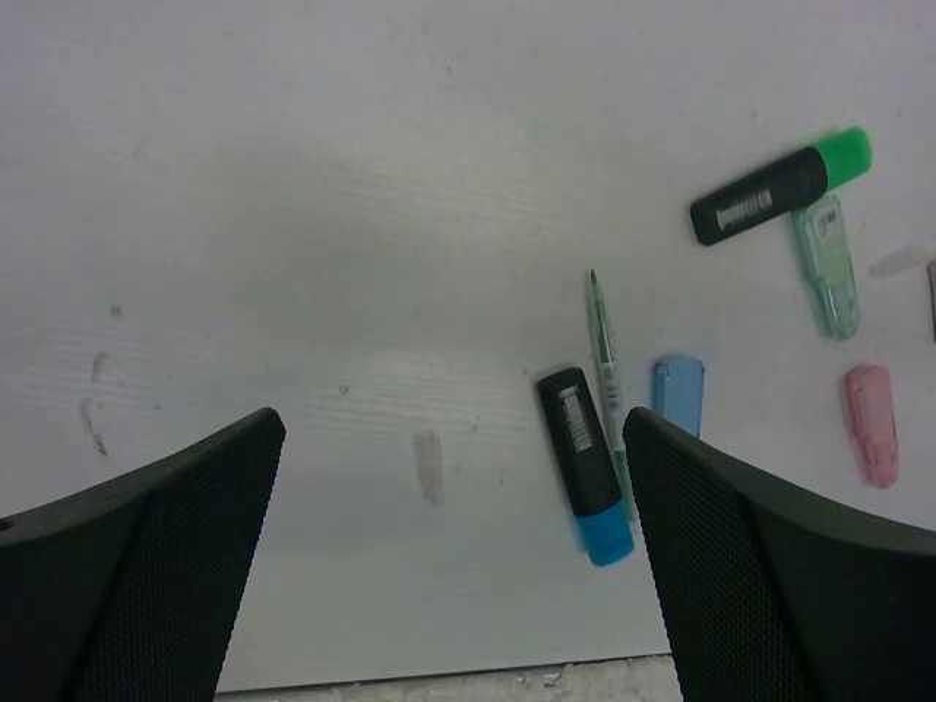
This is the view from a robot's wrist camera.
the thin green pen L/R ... right
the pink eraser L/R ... right
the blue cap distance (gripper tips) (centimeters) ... 17.3
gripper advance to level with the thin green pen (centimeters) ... 10.6
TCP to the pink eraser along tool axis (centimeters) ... 12.2
